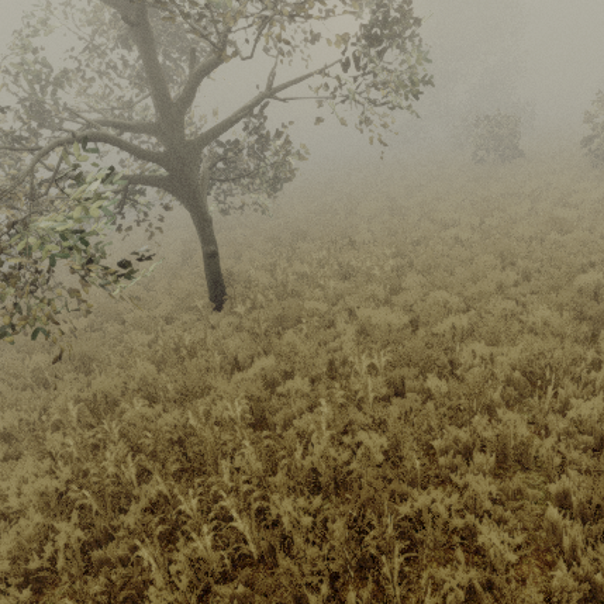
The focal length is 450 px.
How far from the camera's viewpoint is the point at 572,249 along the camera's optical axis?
30.6 ft

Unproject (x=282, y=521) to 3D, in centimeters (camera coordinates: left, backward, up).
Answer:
(17, -434, -211)

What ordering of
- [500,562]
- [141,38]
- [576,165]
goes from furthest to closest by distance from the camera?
[576,165]
[141,38]
[500,562]

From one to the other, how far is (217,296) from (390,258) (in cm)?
428

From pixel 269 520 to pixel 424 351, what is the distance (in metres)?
3.22

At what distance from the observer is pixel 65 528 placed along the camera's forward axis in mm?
4644

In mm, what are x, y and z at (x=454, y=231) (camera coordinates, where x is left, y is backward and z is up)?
(-4352, -12459, 1995)

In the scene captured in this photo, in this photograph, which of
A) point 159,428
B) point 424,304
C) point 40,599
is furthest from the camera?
point 424,304

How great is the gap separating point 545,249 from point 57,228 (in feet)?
30.8

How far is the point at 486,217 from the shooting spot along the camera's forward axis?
13.4m

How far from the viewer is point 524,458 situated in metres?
4.68

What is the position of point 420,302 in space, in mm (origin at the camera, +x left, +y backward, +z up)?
(-2218, -8177, -3)

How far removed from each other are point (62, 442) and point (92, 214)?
323 centimetres

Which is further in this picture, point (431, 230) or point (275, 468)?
point (431, 230)

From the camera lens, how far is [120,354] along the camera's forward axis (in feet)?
32.5

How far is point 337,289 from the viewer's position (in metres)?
10.2

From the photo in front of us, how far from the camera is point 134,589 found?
158 inches

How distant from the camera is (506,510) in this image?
413cm

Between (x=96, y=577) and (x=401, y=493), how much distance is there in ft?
10.4

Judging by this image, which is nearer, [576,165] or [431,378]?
[431,378]

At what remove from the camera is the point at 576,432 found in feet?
15.3

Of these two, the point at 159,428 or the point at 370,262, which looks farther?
the point at 370,262
